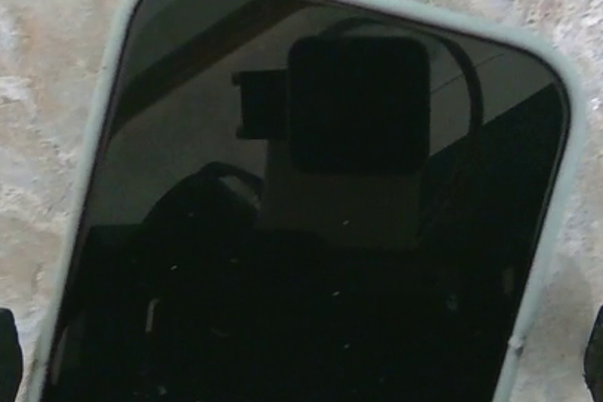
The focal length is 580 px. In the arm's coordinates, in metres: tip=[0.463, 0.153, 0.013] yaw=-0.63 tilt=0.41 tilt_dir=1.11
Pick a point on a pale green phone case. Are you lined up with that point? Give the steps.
Pale green phone case: pixel (553, 230)
Where the gripper would land: (307, 332)
Error right in the picture ≈ 0.041 m
Error up in the picture ≈ 0.018 m
Picture right, in the arm's axes = (cos(yaw), sin(yaw)) = (cos(-0.63), sin(-0.63)) = (0.808, -0.589)
Picture up, in the arm's axes = (-sin(yaw), cos(yaw)) = (0.589, 0.808)
Move = error right × picture right + error up × picture up = 0.041 × (0.808, -0.589) + 0.018 × (0.589, 0.808) = (0.044, -0.010) m
New position = tip + move = (0.463, 0.153) + (0.044, -0.010) = (0.507, 0.143) m
Distance to move = √(0.044² + (-0.010)²) = 0.045 m
Lined up (within 0.02 m)? 0.045 ≥ 0.02, so no
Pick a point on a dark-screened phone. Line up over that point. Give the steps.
Dark-screened phone: pixel (302, 276)
Where the gripper would land: (307, 332)
Error right in the picture ≈ 0.000 m
Error up in the picture ≈ 0.010 m
Picture right, in the arm's axes = (cos(yaw), sin(yaw)) = (cos(-0.63), sin(-0.63)) = (0.808, -0.589)
Picture up, in the arm's axes = (-sin(yaw), cos(yaw)) = (0.589, 0.808)
Move = error right × picture right + error up × picture up = 0.000 × (0.808, -0.589) + 0.010 × (0.589, 0.808) = (0.006, 0.008) m
New position = tip + move = (0.463, 0.153) + (0.006, 0.008) = (0.469, 0.161) m
Distance to move = √(0.006² + 0.008²) = 0.010 m
Lined up already (within 0.02 m)? 0.010 < 0.02, so yes
